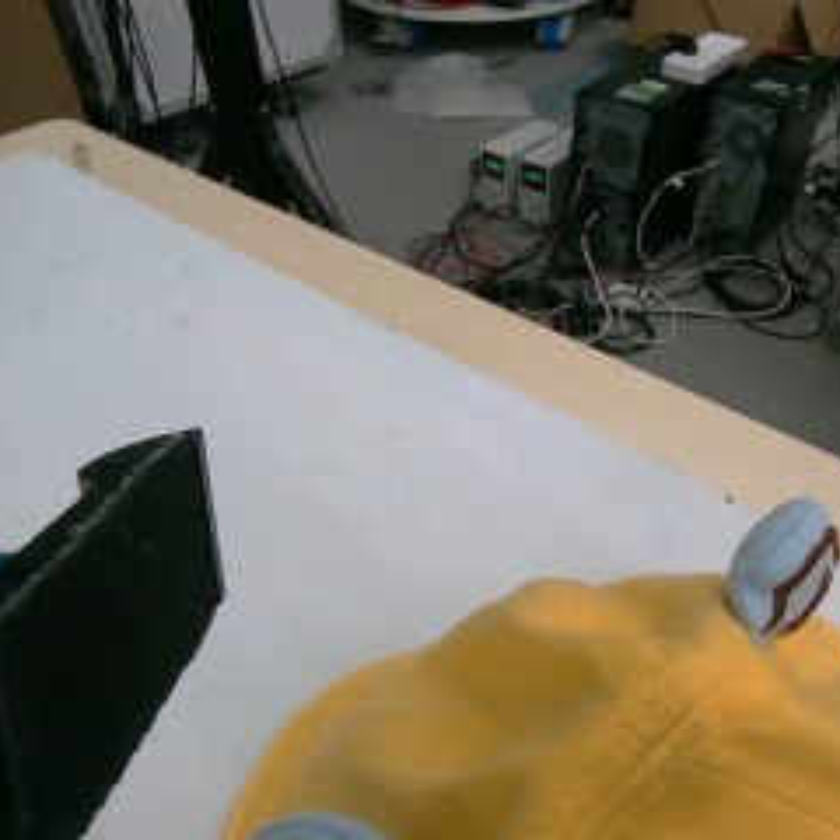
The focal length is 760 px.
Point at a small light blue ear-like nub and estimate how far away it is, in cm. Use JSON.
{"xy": [785, 561], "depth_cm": 15.1}
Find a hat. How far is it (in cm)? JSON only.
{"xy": [600, 715], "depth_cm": 12.7}
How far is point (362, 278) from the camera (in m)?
0.49
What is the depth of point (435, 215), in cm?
184.2
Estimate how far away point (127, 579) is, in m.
0.07
